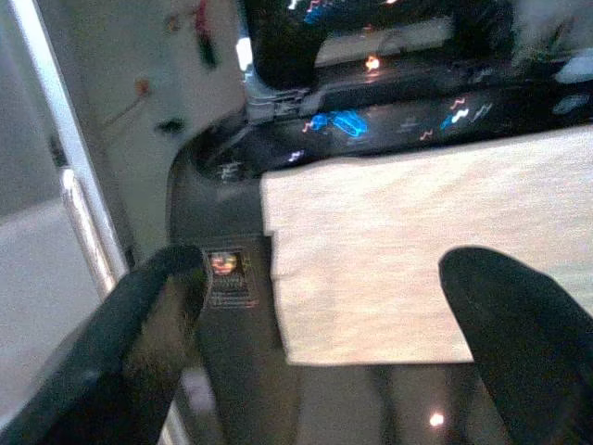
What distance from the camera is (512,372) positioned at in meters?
0.074

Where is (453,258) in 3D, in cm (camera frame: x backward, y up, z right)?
(-9.6, -0.9, 3.9)

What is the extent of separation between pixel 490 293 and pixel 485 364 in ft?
0.056

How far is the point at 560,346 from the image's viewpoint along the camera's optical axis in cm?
6.2

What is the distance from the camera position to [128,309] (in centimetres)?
6.6

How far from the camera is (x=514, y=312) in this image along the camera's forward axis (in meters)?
0.072

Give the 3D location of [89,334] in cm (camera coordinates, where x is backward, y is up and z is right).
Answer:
(-6.2, -1.9, -3.5)

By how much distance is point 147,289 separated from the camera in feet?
0.232

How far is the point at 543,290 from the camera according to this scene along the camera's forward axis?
0.233ft

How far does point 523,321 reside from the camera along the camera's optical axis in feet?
0.228

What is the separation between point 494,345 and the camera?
80mm

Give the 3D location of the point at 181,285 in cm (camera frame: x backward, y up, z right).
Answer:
(-7.9, -1.3, -2.5)

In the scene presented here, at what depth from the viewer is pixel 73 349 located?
0.060 meters
